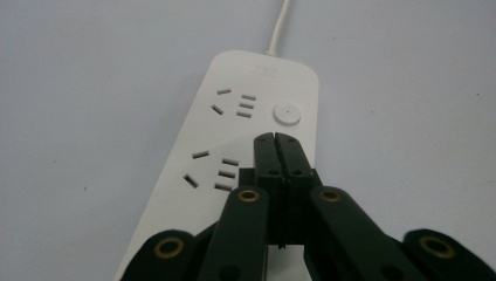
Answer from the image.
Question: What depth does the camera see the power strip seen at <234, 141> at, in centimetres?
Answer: around 12.5 centimetres

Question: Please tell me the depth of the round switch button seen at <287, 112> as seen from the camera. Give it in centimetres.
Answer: around 13.6 centimetres

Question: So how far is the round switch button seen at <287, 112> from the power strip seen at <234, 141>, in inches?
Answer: around 1.3 inches

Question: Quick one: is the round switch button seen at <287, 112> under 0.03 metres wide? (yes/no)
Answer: yes

